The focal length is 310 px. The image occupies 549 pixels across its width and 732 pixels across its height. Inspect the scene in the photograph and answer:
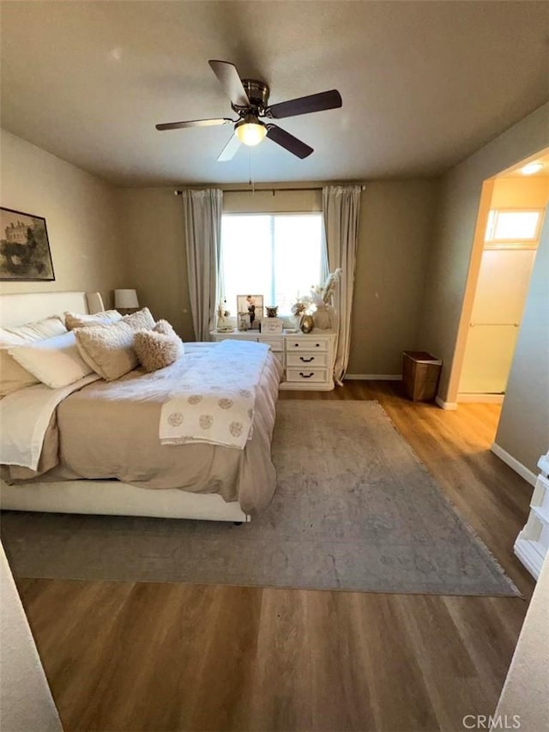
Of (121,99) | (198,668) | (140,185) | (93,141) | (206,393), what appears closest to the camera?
(198,668)

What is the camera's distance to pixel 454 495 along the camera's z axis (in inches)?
81.1

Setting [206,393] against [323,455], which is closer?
[206,393]

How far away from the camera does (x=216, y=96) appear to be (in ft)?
6.62

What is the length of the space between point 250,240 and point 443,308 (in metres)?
2.53

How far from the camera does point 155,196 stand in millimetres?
3986

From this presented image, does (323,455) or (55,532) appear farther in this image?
(323,455)

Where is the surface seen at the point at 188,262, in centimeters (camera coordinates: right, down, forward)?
(-115, -138, 407)

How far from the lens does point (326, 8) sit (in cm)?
134

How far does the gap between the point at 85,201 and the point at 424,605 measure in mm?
4496

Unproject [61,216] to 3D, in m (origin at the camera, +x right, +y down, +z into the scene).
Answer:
(-2.14, -1.50, 3.06)

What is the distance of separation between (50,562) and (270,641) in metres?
1.19

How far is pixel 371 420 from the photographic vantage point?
3096 millimetres

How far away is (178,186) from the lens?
393cm

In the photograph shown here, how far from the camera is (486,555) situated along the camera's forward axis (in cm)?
160

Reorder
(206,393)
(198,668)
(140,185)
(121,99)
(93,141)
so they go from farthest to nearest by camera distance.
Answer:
(140,185), (93,141), (121,99), (206,393), (198,668)

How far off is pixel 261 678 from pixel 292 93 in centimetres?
307

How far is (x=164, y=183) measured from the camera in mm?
3797

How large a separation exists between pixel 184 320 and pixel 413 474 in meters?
3.49

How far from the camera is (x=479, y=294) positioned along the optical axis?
10.8ft

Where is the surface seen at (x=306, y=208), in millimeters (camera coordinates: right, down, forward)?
(410, -2011, 3893)

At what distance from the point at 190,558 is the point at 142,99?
2835mm

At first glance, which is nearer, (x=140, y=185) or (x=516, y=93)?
(x=516, y=93)
